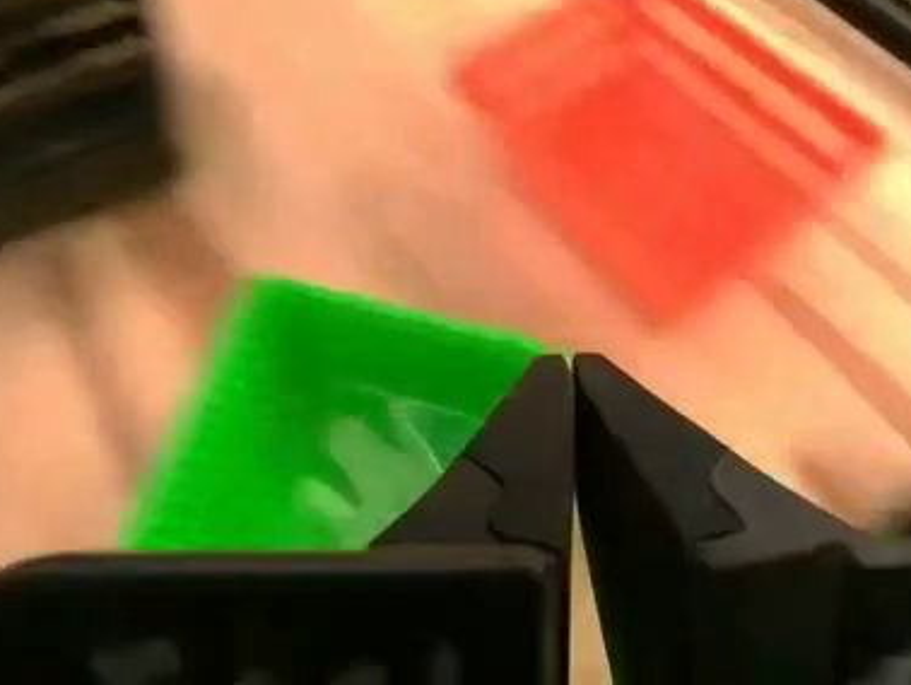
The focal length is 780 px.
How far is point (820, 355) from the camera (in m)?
0.322
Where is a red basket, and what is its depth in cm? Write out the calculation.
Pixel: (685, 145)
Endpoints: (555, 8), (779, 242)
Apparent size = sqrt((779 - 555)^2 + (242 - 8)^2) = 324 px
Actual size: about 14.7 cm
Depth = focal length * actual size / apparent size = 780 * 14.7 / 324 = 35.4 cm
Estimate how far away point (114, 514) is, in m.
0.326
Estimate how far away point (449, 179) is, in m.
0.387
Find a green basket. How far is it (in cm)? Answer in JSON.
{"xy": [353, 387], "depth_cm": 32.8}
